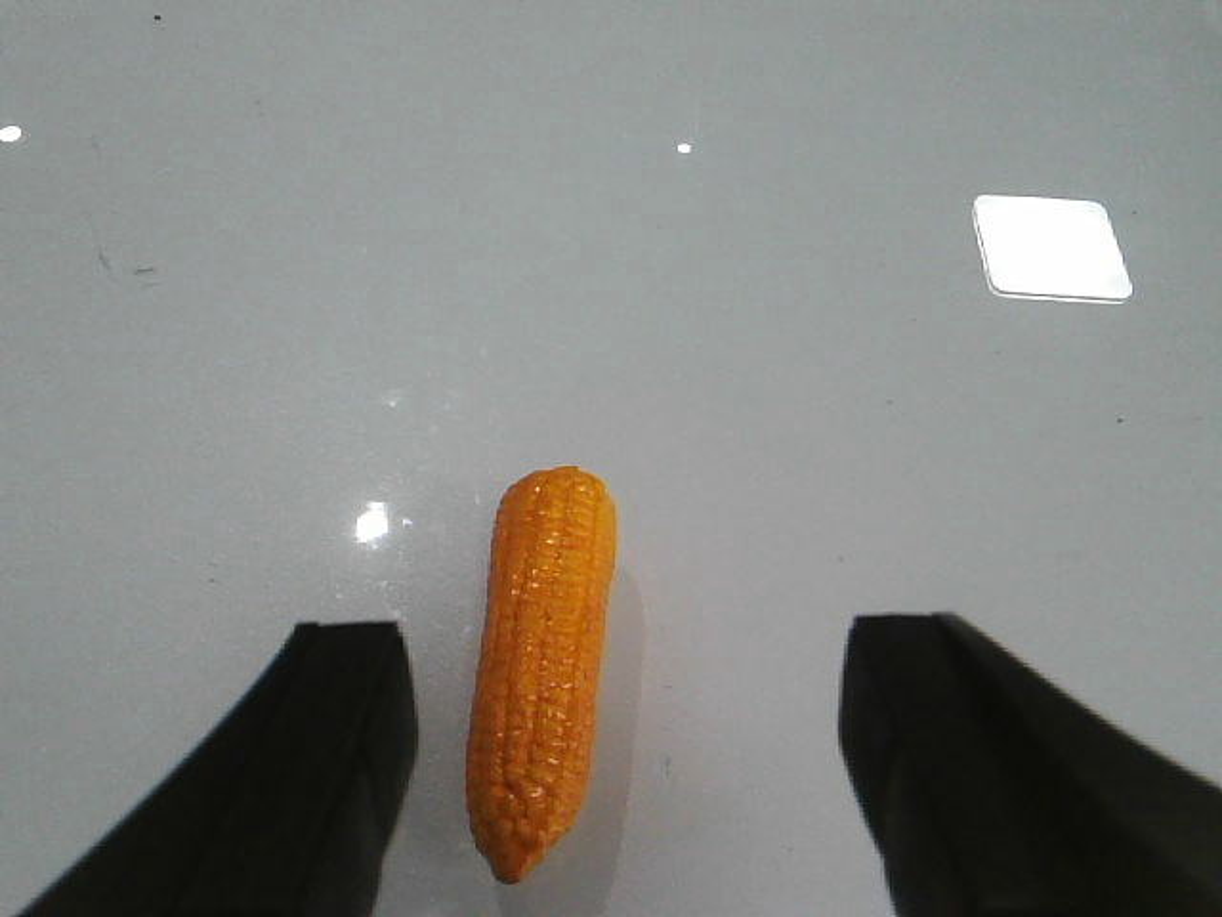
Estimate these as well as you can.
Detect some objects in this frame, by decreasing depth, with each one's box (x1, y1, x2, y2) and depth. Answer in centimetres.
1. white square: [974, 195, 1132, 302]; 47.2 cm
2. orange corn cob: [466, 466, 617, 883]; 32.0 cm

